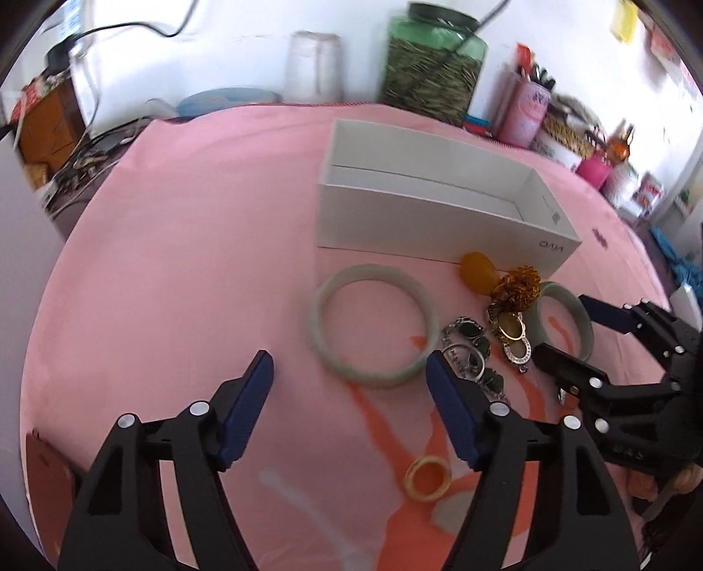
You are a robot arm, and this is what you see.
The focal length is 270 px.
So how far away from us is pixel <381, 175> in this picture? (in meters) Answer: 0.212 meters
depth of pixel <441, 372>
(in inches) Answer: 3.9 inches
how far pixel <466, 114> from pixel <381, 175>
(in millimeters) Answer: 182 millimeters
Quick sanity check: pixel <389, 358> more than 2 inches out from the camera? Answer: yes
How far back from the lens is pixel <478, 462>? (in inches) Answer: 2.3 inches
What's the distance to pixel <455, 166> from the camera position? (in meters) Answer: 0.204 meters
